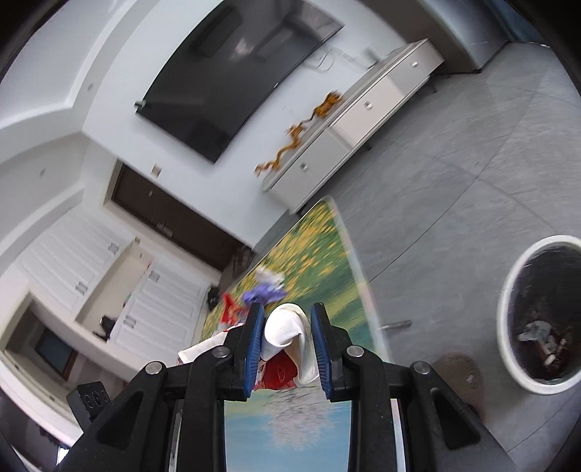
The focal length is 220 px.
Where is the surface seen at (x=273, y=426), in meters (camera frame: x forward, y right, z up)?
(0.232, -0.018, -0.231)

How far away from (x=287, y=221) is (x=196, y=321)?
1599 mm

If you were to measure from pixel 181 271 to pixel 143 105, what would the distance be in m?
2.094

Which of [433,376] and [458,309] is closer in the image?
[433,376]

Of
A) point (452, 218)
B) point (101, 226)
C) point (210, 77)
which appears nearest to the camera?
point (452, 218)

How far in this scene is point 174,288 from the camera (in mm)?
2516

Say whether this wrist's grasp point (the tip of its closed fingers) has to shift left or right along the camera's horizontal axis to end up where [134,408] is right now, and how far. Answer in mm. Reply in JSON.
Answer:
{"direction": "left", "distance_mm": 51}

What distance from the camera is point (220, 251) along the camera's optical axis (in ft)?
9.508

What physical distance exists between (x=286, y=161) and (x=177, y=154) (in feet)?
3.145

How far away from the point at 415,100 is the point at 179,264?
10.340ft

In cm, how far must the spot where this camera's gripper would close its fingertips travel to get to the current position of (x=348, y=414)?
14.0

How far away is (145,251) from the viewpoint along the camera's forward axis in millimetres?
2579

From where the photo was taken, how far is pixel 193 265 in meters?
2.823

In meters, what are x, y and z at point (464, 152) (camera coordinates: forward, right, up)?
(0.698, 0.808, 0.456)

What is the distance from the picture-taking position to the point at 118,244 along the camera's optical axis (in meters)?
2.220

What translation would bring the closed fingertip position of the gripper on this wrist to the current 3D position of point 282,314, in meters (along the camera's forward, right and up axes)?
(-0.017, -0.004, 0.005)

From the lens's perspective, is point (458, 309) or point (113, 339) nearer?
point (458, 309)

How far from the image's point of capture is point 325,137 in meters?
1.317

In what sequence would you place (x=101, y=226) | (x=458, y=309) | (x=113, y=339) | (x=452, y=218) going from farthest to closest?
(x=101, y=226)
(x=113, y=339)
(x=452, y=218)
(x=458, y=309)

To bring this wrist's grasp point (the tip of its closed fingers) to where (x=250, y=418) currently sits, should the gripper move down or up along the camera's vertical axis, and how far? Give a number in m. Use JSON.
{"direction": "down", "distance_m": 0.221}

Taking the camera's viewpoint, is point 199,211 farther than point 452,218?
Yes

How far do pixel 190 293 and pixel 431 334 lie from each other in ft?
8.859

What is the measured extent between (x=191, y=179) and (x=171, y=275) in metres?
1.426

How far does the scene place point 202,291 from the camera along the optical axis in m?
2.805

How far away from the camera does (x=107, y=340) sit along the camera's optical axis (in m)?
1.470

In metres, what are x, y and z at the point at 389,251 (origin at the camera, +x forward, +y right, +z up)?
(0.855, 0.420, 0.007)

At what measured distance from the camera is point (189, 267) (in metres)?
2.768
